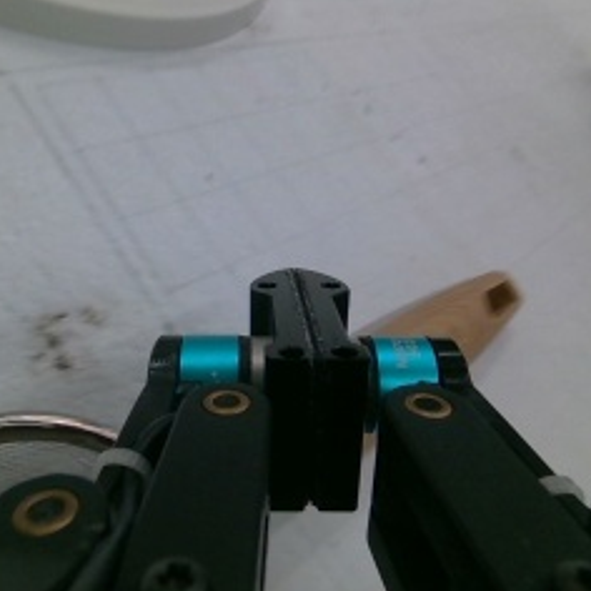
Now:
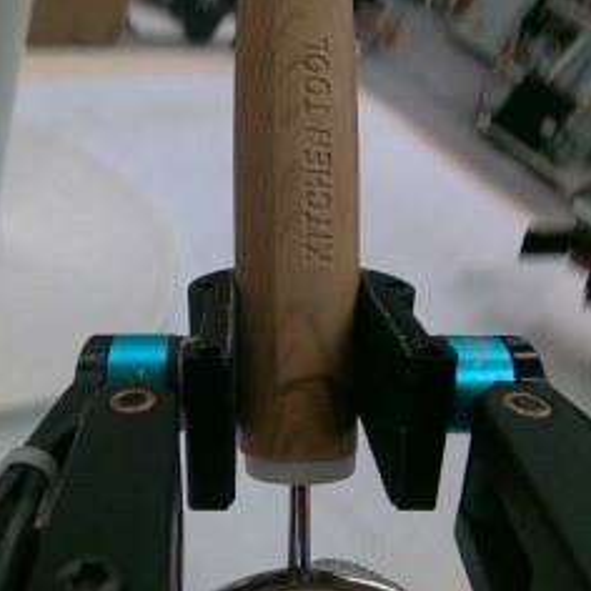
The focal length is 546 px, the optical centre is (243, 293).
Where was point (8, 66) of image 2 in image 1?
out of view
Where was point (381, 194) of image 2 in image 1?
out of view
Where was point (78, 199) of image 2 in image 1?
out of view
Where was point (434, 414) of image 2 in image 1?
on the gripper
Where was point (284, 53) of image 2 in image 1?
out of view
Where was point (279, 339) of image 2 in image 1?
moved
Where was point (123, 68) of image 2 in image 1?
out of view
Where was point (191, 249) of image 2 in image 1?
out of view
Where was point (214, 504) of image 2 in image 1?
on the gripper
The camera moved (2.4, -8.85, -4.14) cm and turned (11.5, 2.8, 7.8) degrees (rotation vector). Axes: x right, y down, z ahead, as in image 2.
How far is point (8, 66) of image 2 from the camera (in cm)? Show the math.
Same point in image 1: out of view, so can't triangulate
Depth by eye ≈ 21.2 cm
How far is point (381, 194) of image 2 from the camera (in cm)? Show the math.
Same point in image 1: out of view, so can't triangulate
Depth by eye ≈ 51.3 cm
